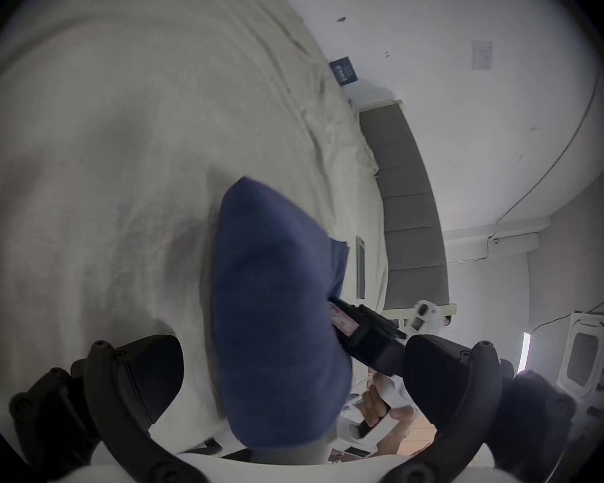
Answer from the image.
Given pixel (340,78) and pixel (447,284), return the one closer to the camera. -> pixel (447,284)
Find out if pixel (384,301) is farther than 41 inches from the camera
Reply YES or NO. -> NO
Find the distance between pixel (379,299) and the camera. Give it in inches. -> 26.8 inches
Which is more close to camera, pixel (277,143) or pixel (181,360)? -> pixel (181,360)
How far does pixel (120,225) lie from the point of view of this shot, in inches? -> 2.5 inches
